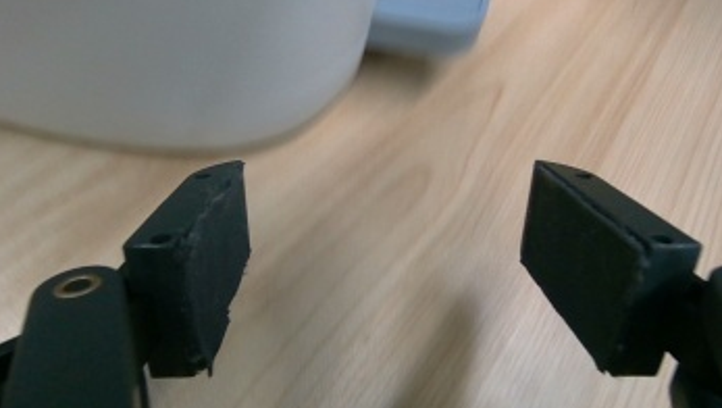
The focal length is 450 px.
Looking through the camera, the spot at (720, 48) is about 19.5 centimetres away.
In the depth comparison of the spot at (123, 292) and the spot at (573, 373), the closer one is the spot at (123, 292).
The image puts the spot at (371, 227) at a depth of 12.8 centimetres.
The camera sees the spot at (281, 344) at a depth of 10.8 centimetres.
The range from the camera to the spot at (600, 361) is 7.8 centimetres.
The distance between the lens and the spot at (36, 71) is 10.6 centimetres.
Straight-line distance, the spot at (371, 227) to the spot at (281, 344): 4.0 centimetres.
